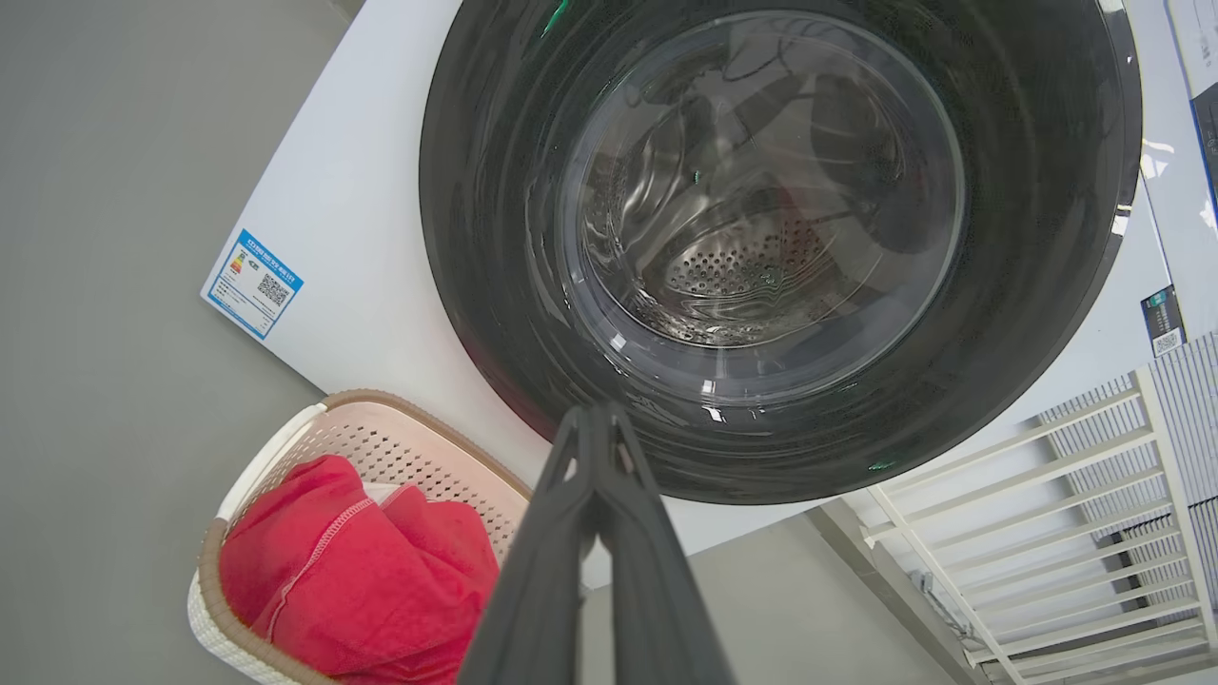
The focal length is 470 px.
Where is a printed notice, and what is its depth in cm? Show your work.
Location: (255, 286)
Endpoints: (225, 263), (284, 310)
Size in pixels = sqrt((284 - 225)**2 + (310 - 263)**2) = 75 px
Actual size ~ 6.5 cm
Depth = focal length * actual size / size in pixels = 470 * 6.5 / 75 = 40.7 cm
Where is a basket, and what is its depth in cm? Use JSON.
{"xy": [365, 426], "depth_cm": 40.7}
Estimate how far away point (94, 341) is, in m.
0.366
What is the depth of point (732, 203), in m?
0.368
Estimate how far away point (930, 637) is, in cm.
148.3
